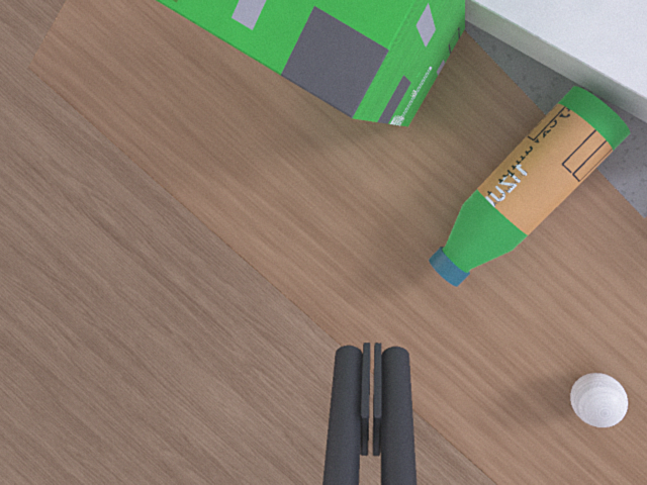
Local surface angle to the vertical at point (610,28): 90 degrees
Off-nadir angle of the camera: 20 degrees
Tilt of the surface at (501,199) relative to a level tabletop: 23 degrees
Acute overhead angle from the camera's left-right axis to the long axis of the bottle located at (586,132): 50 degrees
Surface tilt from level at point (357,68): 0 degrees
